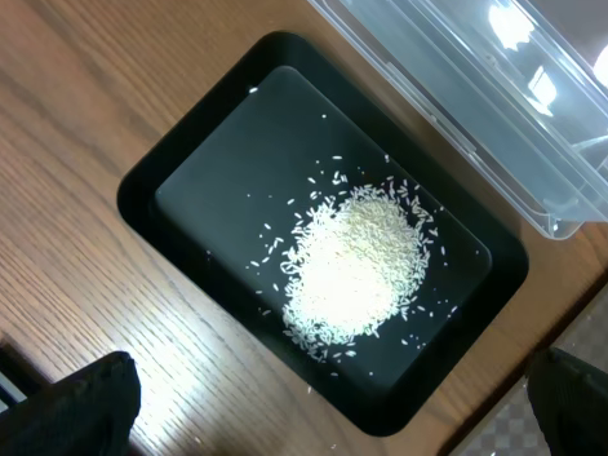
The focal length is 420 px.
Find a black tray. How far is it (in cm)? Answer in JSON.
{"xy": [283, 118], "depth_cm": 34.8}
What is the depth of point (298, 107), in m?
0.350
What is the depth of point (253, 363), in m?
0.338
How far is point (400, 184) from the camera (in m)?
0.356
